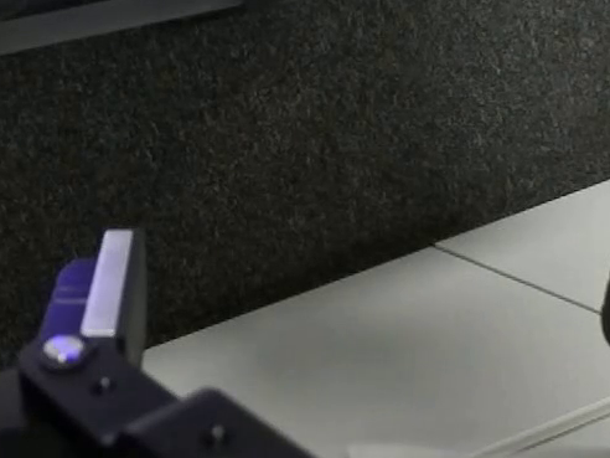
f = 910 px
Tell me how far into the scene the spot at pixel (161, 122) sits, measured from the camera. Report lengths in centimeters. 129.8 centimeters.
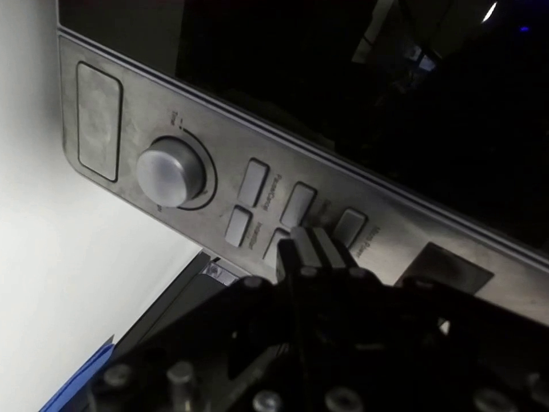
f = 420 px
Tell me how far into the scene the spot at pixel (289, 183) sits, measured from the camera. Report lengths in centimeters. 16.6 centimeters.
